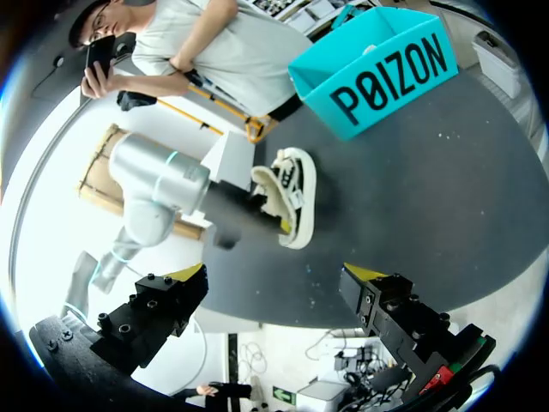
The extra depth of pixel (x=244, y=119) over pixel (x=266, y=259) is 182.8 cm.
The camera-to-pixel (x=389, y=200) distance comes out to 27.0 cm.
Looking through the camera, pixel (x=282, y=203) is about 39.9 cm away.
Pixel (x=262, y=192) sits 42.5 cm from the camera.
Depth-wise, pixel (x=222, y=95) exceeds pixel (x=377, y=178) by 171.4 cm.
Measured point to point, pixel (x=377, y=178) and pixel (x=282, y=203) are 20.8 cm apart.
